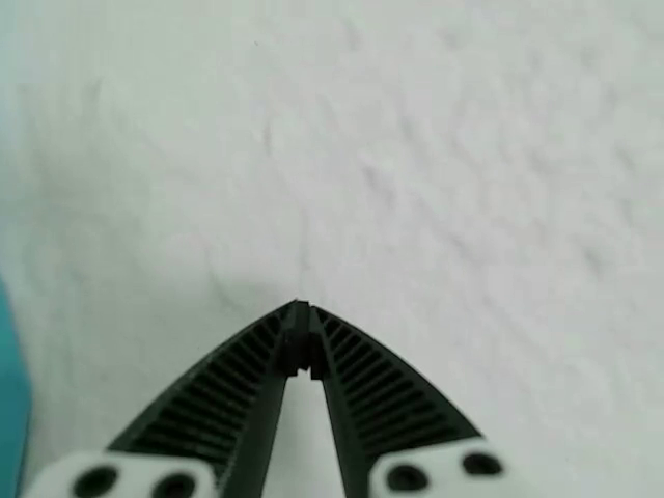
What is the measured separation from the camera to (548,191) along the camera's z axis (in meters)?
0.146

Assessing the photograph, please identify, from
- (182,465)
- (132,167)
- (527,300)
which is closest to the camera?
(182,465)

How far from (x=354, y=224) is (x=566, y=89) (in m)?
0.080

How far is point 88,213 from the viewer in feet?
0.539

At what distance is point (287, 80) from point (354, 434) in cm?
12.2

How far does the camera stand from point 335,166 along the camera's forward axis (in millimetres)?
156

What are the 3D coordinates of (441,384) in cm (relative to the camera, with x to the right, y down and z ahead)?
(3.3, 4.1, 14.1)

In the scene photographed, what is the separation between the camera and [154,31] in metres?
0.172

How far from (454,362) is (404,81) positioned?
93 mm

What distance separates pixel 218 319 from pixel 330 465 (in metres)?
0.057

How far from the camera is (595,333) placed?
0.454ft

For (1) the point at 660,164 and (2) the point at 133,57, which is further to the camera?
(2) the point at 133,57

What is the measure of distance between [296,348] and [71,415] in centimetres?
8.9

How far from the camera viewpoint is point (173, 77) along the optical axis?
168 mm

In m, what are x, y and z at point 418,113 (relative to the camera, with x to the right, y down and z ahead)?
(0.029, -0.045, 0.155)

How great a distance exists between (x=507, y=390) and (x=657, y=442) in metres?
0.043

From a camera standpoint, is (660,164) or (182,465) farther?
(660,164)

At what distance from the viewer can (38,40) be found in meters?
0.178

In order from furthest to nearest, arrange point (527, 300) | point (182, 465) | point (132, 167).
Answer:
point (132, 167)
point (527, 300)
point (182, 465)

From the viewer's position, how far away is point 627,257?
14.1 centimetres

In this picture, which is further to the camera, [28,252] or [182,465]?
[28,252]

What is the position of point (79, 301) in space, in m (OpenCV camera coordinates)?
(-0.085, 0.018, 0.159)

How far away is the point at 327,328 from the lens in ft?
0.395
